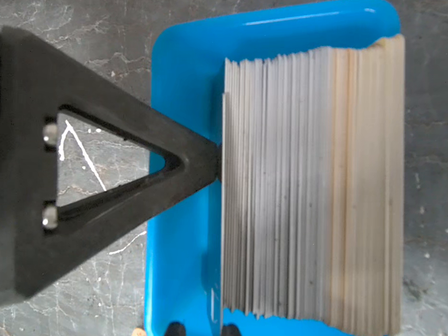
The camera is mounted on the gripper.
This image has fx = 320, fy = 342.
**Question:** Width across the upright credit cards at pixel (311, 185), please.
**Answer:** In reality, the upright credit cards at pixel (311, 185) are 0.059 m wide.

